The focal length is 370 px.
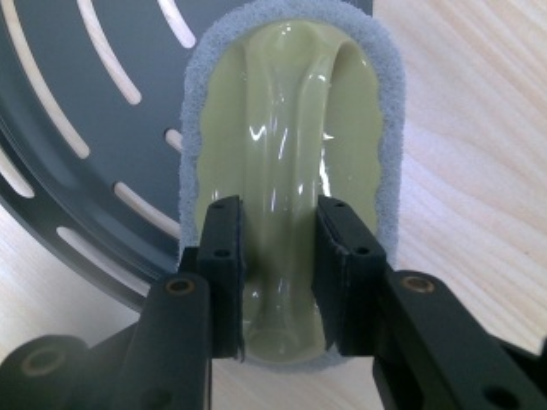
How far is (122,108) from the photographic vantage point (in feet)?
0.623

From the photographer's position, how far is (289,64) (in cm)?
10.3

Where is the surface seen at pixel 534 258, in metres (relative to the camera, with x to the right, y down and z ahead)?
(0.136, 0.028, 0.206)

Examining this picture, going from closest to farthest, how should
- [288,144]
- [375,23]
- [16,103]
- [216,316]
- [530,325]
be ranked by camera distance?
1. [216,316]
2. [288,144]
3. [375,23]
4. [16,103]
5. [530,325]

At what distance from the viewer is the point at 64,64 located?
0.611 feet

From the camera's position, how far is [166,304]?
0.212ft

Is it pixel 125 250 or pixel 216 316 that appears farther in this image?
pixel 125 250

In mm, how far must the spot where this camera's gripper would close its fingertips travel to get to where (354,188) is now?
31

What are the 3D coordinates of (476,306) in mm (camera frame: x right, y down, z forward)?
(108, 55, 209)

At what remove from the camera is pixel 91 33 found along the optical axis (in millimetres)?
185

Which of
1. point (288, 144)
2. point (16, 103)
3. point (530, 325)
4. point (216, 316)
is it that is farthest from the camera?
point (530, 325)

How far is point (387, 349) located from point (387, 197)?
0.062 metres

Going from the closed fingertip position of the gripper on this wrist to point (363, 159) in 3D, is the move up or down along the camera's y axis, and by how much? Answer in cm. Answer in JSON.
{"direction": "up", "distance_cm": 2.1}

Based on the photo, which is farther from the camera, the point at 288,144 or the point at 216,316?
the point at 288,144

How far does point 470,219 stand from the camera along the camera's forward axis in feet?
0.665

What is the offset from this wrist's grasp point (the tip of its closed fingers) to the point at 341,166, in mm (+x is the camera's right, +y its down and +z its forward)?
(22, -19, 9)

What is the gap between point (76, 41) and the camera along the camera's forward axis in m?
0.185

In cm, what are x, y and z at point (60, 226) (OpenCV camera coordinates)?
(-10.8, 1.1, 17.9)

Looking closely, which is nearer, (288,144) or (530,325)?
(288,144)

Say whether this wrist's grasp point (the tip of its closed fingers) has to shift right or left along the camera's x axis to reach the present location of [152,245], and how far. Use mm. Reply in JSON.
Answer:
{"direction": "left", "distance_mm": 65}

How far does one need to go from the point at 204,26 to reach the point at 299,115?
0.117 meters

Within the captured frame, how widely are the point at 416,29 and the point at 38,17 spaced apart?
19.4 centimetres

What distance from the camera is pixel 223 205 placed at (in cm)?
9.9

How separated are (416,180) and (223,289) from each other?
152mm

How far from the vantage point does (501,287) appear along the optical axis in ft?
0.681

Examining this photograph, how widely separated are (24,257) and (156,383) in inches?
7.71

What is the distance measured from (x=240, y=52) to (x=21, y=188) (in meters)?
0.159
